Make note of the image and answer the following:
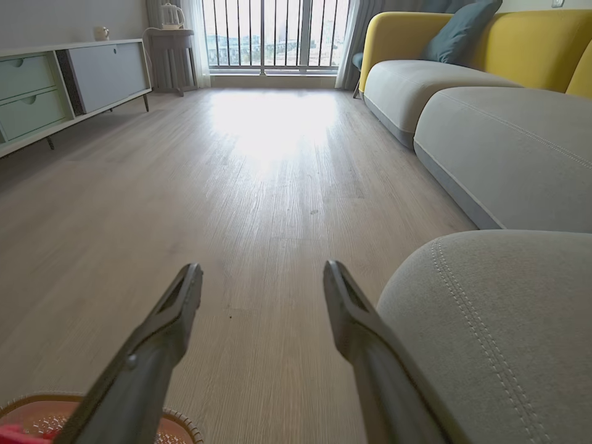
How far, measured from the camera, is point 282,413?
0.522 meters

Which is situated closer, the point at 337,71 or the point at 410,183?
the point at 410,183

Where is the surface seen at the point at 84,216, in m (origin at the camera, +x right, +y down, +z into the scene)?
(-0.758, -0.021, 1.006)

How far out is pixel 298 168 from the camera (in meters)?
1.436

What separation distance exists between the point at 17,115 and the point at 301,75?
2.787m

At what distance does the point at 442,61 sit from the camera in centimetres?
208.2

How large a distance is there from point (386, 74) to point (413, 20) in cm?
69.2

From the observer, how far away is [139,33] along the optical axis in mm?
2917

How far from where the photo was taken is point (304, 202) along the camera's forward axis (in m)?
1.162

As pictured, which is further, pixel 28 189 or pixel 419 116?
pixel 419 116

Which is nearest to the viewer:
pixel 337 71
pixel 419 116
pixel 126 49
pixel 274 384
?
pixel 274 384

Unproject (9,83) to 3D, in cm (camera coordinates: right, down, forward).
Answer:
(-117.2, -57.2, 108.9)

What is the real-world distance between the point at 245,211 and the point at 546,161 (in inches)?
32.47

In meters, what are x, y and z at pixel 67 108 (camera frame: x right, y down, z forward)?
(-1.167, -0.585, 1.415)

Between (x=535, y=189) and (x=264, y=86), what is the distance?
3.124 meters

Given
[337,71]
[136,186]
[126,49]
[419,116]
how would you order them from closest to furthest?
[136,186]
[419,116]
[126,49]
[337,71]

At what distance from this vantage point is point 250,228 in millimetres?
996

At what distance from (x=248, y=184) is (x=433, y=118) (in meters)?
0.802

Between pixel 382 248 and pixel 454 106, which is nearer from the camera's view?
pixel 382 248

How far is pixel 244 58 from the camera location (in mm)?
3422

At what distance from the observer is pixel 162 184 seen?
48.71 inches

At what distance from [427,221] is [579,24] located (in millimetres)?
1125

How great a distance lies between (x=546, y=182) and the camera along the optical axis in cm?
72.2
